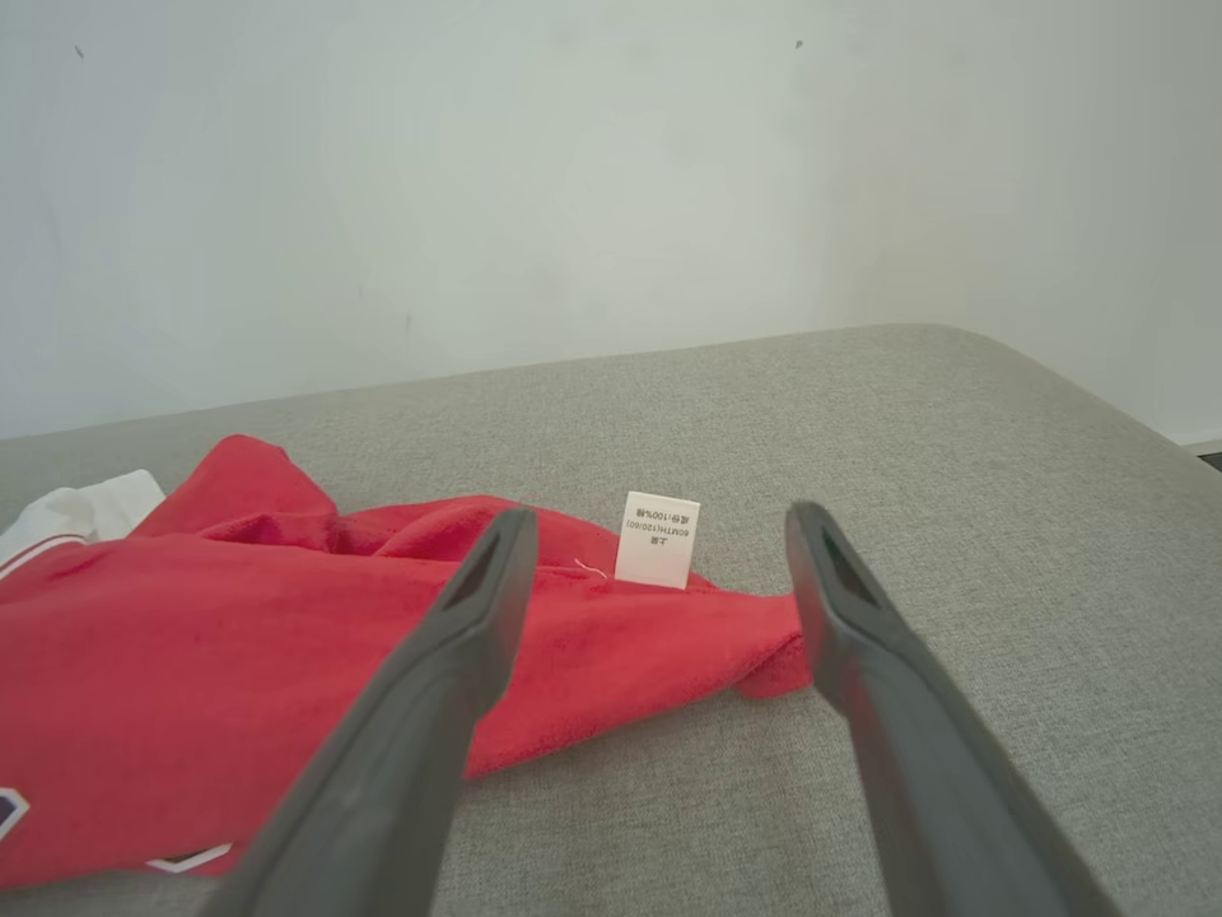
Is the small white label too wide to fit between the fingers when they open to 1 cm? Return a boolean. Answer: True
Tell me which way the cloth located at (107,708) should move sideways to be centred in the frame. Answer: Right.
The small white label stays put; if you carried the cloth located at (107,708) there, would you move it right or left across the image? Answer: Right.
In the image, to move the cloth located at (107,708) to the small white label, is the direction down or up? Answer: Up.
